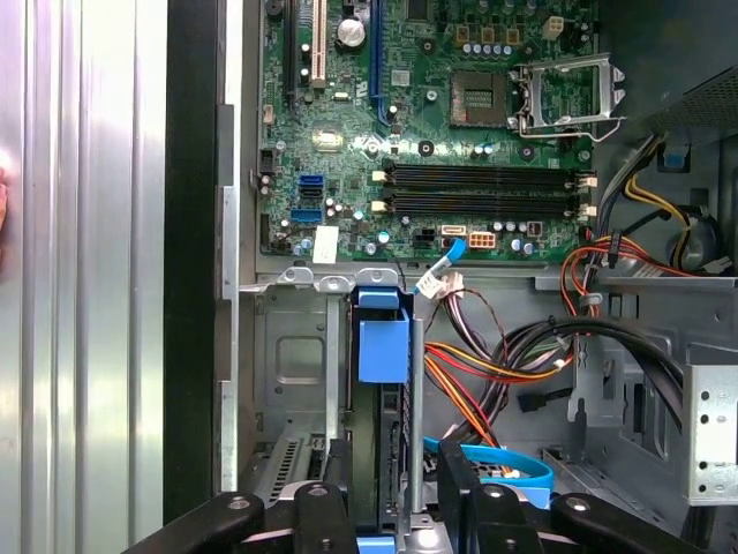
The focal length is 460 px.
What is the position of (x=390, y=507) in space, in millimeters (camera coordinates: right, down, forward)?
(9, 98, 198)

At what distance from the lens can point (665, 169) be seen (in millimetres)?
348

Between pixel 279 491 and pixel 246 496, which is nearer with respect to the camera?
pixel 246 496

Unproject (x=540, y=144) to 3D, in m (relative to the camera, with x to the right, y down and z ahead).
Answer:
(0.126, -0.102, 0.334)

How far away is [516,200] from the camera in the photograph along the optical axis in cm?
32.8

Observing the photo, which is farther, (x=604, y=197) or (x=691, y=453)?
(x=604, y=197)

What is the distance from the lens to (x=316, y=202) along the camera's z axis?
1.069ft

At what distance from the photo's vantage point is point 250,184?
0.307 meters

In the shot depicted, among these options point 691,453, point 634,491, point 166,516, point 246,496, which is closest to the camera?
point 246,496

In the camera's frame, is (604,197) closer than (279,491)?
No

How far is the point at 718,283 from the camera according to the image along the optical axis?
0.214m

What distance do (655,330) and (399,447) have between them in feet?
0.571

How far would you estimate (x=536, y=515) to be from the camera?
0.107 meters

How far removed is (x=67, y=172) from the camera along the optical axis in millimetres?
340

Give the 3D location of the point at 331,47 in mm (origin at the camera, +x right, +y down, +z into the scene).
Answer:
(-27, -169, 326)

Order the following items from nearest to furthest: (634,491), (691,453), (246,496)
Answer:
(246,496), (691,453), (634,491)

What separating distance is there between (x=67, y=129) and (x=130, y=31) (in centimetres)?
8.8

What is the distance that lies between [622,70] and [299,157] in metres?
0.233

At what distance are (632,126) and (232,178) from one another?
0.279 m

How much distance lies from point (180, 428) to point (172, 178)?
0.095m

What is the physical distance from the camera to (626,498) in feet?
0.922

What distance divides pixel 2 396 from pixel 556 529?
397 millimetres

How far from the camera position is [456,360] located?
28.0 cm
